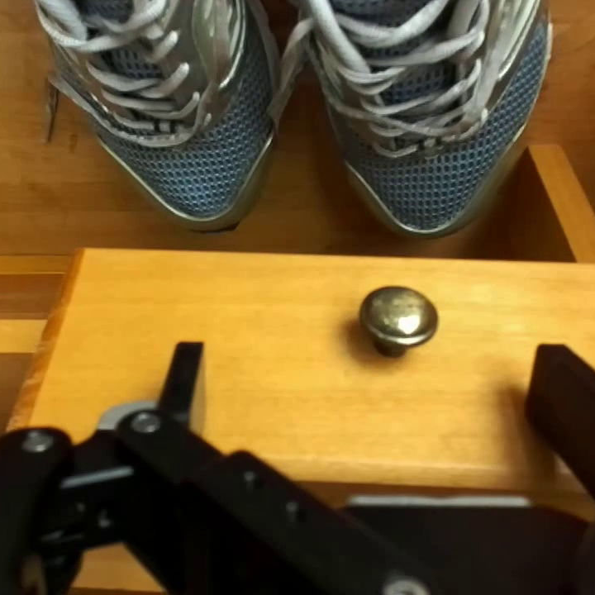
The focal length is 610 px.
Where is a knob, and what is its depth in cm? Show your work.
Location: (398, 319)
Opposite edges: (368, 332), (429, 300)
Span in the image = √((429 − 368)² + (332 − 300)²) = 69 px
True span ≈ 1.9 cm
Depth = focal length × true span ÷ span in the image = 610 × 1.9 ÷ 69 = 16.8 cm
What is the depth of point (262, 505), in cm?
8.6
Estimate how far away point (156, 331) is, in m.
0.183
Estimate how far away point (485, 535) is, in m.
0.089
